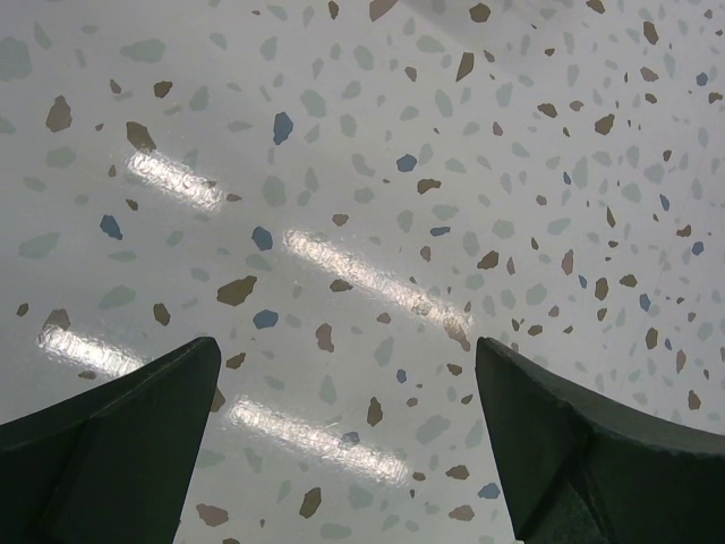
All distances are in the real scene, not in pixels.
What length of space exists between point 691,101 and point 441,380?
349 mm

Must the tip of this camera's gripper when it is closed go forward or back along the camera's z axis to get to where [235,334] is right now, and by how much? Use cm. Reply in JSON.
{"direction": "forward", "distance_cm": 12.7}

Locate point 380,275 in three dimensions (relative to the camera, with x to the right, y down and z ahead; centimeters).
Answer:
(0.7, 0.0, 30.5)

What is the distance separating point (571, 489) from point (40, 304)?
0.276 metres

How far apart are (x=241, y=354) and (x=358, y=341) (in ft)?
0.251

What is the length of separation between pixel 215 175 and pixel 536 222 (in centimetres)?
23.9

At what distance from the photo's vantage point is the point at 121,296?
256mm

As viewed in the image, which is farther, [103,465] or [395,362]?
[395,362]

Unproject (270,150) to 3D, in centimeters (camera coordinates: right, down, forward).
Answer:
(-6.4, -8.1, 28.4)

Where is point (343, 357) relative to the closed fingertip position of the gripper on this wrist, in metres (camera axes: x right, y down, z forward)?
(-0.009, 0.031, 0.149)

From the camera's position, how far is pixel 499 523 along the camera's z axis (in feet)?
1.089

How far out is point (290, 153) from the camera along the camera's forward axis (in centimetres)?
28.8

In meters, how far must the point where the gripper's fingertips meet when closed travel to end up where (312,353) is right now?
0.147

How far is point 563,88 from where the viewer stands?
0.356 m

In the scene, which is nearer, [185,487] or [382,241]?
[185,487]

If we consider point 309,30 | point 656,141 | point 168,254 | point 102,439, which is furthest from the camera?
point 656,141

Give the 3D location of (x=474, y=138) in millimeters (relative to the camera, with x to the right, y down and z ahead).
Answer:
(78, -102, 330)

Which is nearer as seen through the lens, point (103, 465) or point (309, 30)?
point (103, 465)

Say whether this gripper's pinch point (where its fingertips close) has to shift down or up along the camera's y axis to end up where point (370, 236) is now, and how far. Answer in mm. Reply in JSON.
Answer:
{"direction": "up", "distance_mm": 51}

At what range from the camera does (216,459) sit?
0.889 ft

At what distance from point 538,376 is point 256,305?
0.207 metres

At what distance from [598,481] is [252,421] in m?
0.242

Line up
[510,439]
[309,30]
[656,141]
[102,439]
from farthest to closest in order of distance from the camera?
[656,141] > [309,30] > [510,439] > [102,439]

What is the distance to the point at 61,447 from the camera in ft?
0.235

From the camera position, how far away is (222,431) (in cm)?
27.3

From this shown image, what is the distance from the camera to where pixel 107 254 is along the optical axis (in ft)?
0.834

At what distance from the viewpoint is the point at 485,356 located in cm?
13.8
